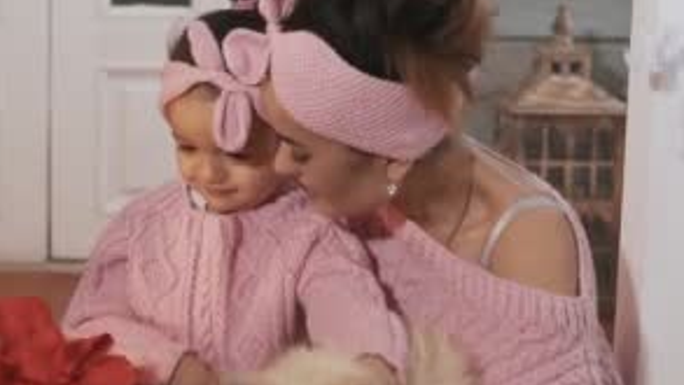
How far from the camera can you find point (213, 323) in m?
2.21

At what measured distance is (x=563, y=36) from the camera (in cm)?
478

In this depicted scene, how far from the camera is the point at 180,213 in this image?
7.35 ft

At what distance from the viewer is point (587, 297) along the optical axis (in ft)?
6.97

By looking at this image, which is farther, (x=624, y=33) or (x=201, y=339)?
(x=624, y=33)

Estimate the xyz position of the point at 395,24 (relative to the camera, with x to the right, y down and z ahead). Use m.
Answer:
(0.06, -0.19, 2.02)

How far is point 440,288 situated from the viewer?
2.12m

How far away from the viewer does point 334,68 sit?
2.02 metres

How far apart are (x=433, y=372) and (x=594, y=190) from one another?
265 centimetres

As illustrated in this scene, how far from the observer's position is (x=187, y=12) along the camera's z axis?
16.6 ft

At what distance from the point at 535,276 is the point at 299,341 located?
0.34 meters

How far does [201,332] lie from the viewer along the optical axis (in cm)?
221

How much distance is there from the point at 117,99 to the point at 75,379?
10.1ft

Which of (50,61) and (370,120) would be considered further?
(50,61)

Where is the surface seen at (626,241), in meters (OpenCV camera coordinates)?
(0.38, 0.07, 2.43)

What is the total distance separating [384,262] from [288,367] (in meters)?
0.27

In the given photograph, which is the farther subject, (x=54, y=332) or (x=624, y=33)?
(x=624, y=33)

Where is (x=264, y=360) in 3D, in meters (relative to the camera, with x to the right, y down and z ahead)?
(-0.09, 0.21, 2.19)

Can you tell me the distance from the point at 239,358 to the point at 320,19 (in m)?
0.44

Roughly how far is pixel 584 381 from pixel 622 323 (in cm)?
37

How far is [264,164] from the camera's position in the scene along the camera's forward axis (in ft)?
7.16
